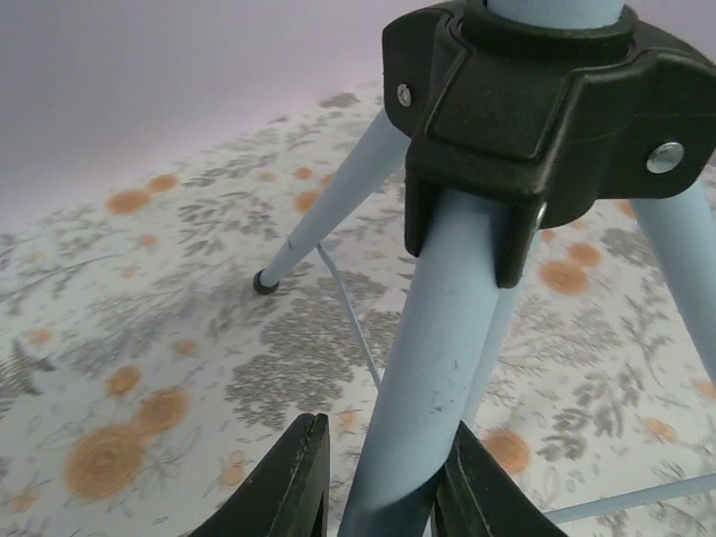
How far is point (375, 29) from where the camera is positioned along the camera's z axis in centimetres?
64.3

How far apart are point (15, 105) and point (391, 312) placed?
0.346 meters

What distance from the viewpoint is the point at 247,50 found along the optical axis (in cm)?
52.2

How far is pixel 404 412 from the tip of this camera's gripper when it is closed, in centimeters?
1.8

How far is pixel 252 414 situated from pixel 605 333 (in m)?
0.266

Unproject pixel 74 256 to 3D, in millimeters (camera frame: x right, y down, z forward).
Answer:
(-242, -10, 418)

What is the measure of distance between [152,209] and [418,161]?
43.3cm

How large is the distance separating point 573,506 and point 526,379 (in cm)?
8.5

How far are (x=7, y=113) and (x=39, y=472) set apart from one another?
0.933 feet

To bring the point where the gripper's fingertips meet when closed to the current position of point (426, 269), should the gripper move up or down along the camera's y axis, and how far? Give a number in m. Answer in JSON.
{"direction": "up", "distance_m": 0.034}

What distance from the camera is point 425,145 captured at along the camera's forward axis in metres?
0.086

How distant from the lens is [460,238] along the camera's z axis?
8.7 centimetres

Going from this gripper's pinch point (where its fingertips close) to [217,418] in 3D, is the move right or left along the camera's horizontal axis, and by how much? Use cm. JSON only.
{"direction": "left", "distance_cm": 9.4}

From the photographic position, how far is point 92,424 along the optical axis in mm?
308

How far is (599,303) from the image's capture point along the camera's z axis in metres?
0.386

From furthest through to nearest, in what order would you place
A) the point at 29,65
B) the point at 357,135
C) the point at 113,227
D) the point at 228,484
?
the point at 357,135, the point at 113,227, the point at 29,65, the point at 228,484

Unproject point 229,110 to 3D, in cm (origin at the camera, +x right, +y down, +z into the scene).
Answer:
(-14.3, -17.7, 54.4)

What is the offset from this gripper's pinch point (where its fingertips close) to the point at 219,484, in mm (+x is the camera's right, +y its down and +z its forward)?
(-84, 91, 187)

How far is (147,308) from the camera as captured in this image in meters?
0.376

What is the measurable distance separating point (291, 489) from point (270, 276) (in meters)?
0.299

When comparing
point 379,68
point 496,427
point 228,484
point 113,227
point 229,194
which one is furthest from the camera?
point 379,68

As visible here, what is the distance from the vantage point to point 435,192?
0.091m

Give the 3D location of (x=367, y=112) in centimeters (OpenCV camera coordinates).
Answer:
(1.3, -19.9, 61.6)

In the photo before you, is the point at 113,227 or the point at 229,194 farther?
the point at 229,194

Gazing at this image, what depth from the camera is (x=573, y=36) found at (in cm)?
8.9

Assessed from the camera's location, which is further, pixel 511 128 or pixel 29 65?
pixel 29 65

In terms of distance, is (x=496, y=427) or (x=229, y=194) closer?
(x=496, y=427)
